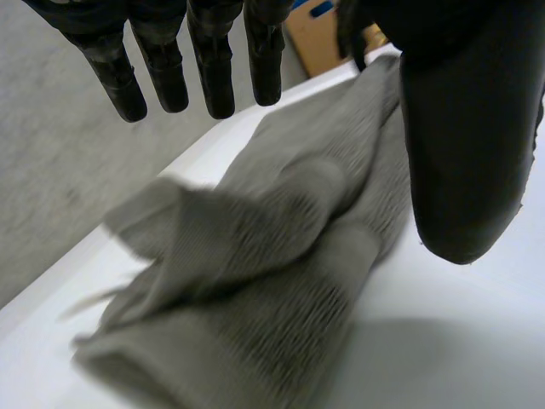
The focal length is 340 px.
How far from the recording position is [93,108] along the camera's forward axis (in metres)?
0.666

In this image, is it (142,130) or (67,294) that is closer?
(67,294)

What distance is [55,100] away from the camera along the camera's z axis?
0.614 metres

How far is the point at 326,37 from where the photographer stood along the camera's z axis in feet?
3.906

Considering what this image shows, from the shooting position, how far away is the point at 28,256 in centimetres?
54.7

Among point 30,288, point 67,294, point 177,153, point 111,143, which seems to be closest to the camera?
point 67,294

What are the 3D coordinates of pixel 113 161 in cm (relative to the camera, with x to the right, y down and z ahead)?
(-32.7, -9.4, 68.2)

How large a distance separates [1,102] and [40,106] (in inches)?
2.18

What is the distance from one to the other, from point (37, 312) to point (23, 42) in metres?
0.488

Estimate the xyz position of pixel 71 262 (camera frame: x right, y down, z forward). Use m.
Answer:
(-0.310, 0.086, 0.511)

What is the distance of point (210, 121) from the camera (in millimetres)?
905

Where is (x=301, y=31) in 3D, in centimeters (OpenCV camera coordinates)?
(10.4, -64.2, 121.7)

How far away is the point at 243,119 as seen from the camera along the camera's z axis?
2.453 feet

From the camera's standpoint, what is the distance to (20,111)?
0.568 m

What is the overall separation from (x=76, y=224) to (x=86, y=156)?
13.4 centimetres

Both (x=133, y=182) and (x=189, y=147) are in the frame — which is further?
(x=189, y=147)

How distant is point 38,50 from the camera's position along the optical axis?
605 mm

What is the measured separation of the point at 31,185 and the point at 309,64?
1.040m

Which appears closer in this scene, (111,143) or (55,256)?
(55,256)

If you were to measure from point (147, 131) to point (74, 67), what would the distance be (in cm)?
18.0

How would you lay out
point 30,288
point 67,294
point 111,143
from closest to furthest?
point 67,294 < point 30,288 < point 111,143

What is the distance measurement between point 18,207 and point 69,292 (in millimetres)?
259

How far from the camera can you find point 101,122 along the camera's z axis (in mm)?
675
